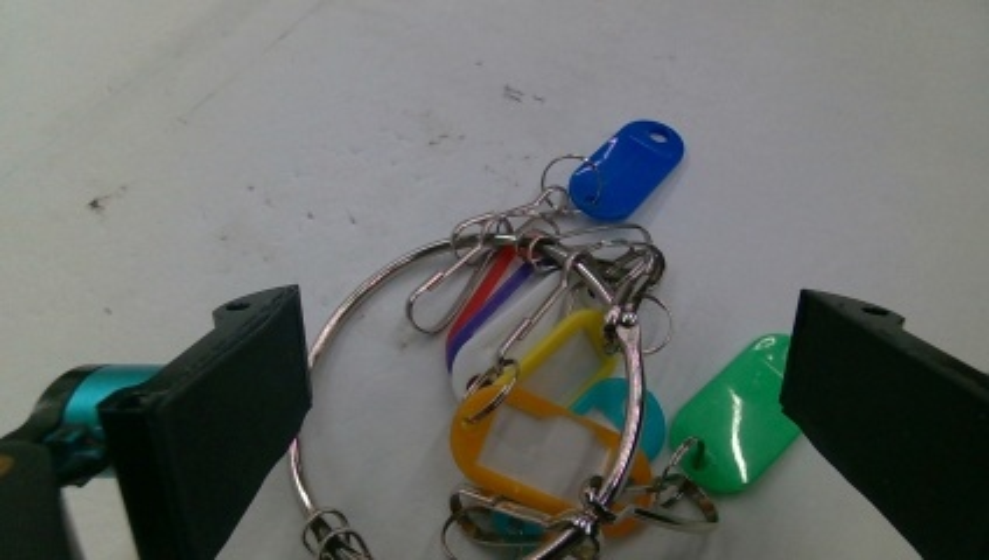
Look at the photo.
depth to the blue tag at <612, 183> (metres)	0.152
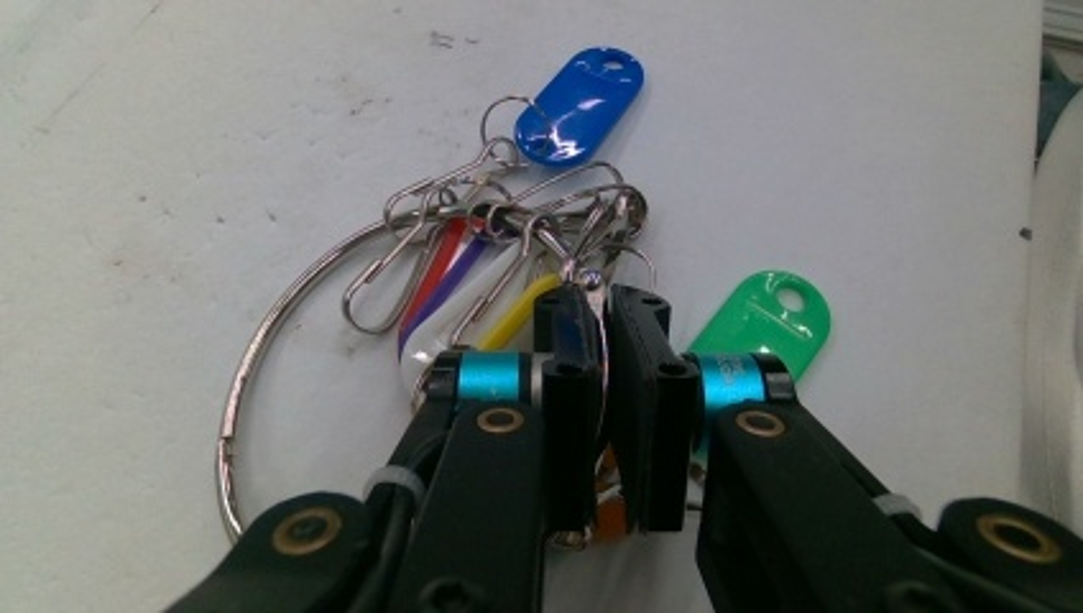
depth to the blue tag at <570, 121> (metres)	0.142
